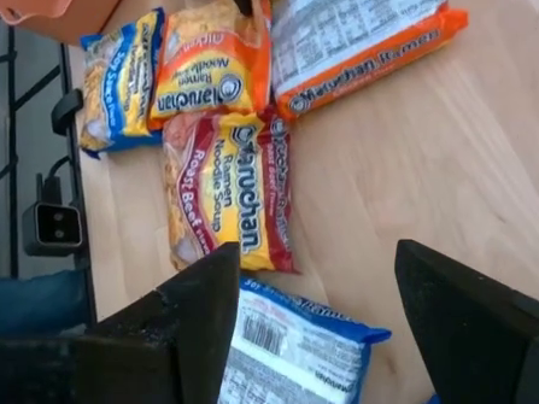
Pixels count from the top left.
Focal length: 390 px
Reading this photo right to left, which comes first, the blue-and-yellow packet at pixel column 123, row 52 or the orange Maruchan packet at pixel column 362, row 19? Format: JSON
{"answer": "the orange Maruchan packet"}
If a flash went off at the camera, which object would its light reach first, the orange Maruchan packet at pixel column 362, row 19 or the blue-and-yellow packet at pixel column 123, row 52? Format: JSON
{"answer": "the orange Maruchan packet"}
From the wrist camera's view, if the gripper slides right, is it moving away from or toward the orange Maruchan packet at pixel column 362, row 19? Format: JSON
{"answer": "toward"}
Which word, right or left, makes 'the blue-and-yellow packet at pixel column 123, row 52 is not to the ___ of the gripper' true from the camera's view? Format: JSON
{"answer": "right"}
